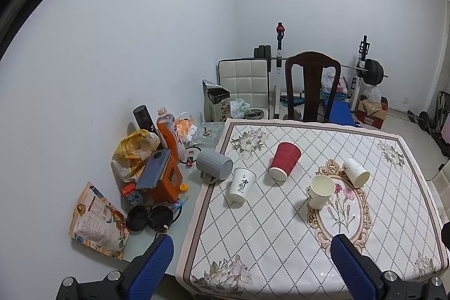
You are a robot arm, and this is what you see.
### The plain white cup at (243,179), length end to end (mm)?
about 103 mm

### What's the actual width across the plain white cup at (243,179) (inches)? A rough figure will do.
about 2 in

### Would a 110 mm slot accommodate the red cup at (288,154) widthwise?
yes

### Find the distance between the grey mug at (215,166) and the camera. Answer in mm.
about 600 mm

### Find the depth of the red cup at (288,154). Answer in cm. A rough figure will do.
about 61 cm

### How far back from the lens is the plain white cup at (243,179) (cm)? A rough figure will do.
about 57 cm

